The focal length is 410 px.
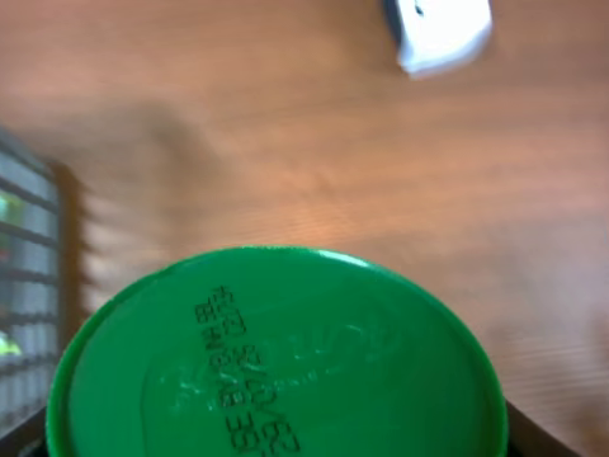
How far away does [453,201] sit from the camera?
1.528 feet

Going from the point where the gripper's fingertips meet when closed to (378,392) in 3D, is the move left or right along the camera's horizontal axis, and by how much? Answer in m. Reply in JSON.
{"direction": "right", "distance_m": 0.018}

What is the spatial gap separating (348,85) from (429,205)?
0.166 meters

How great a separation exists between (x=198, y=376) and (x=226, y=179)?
0.405 meters

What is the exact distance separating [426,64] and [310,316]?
18.62 inches

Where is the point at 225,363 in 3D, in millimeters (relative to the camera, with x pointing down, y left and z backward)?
(23, 13, -68)

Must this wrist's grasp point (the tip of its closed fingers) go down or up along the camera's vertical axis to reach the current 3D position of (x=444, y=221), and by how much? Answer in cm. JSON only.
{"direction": "up", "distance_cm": 4.2}

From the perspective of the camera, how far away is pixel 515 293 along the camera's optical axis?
452 mm

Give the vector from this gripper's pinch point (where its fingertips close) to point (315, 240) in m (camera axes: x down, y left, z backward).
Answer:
(-0.021, -0.018, -0.356)

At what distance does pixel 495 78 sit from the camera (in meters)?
0.493

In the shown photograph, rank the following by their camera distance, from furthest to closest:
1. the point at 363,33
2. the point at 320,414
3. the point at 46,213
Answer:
the point at 363,33
the point at 46,213
the point at 320,414

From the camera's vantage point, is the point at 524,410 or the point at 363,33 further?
the point at 363,33

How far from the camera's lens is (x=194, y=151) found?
0.462 meters

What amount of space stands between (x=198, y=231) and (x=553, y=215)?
39.2 centimetres

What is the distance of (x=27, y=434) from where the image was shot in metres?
0.057

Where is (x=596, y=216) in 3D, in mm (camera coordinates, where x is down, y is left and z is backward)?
(-13, -322, -471)

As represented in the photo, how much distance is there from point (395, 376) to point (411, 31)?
44.0 centimetres

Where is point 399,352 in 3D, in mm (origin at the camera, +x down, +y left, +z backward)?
(21, -16, -70)

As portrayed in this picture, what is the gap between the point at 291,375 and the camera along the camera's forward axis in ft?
0.220

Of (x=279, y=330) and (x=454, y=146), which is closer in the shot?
(x=279, y=330)

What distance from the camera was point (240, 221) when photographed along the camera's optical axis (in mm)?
451

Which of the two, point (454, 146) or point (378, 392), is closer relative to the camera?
point (378, 392)

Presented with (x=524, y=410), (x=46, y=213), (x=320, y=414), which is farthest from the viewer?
(x=524, y=410)

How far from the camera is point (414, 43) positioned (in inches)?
17.20

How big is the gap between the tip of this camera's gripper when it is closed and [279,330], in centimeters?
2.7

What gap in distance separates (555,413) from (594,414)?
0.040 metres

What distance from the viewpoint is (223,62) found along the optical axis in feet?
1.577
